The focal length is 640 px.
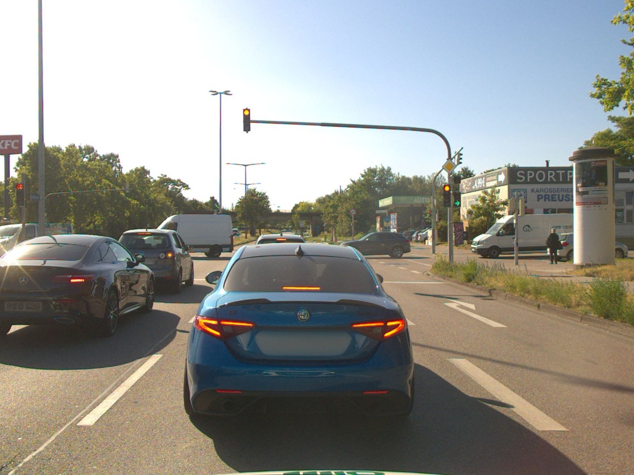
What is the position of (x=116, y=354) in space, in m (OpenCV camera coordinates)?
(-2.52, 1.40, 7.97)

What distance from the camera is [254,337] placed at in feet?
15.0

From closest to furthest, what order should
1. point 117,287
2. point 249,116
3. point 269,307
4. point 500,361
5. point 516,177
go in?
point 269,307, point 500,361, point 117,287, point 249,116, point 516,177

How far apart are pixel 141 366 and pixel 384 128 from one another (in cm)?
1896

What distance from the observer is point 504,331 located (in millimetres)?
10530

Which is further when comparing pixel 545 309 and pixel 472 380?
pixel 545 309

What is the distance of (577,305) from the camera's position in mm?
12882

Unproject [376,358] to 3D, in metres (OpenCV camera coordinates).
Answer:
(0.43, 0.83, 4.59)

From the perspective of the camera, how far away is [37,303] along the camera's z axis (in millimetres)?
8364

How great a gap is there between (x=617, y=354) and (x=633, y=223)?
53.6 meters

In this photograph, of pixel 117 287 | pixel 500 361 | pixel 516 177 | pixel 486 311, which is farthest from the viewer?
pixel 516 177

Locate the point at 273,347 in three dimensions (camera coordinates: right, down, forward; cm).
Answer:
(-30, 72, 441)

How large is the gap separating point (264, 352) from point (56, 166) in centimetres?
7111

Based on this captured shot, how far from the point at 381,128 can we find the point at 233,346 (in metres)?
21.0

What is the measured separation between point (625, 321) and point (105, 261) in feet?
28.2

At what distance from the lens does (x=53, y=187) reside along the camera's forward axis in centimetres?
6920

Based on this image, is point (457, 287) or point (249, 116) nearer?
point (457, 287)

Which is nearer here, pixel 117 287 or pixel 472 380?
pixel 472 380

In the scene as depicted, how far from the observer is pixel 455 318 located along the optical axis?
1211 cm

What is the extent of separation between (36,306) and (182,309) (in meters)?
4.42

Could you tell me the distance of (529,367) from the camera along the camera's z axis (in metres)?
7.67

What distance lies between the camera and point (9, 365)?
24.0 feet

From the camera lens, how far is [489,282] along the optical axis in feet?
60.8
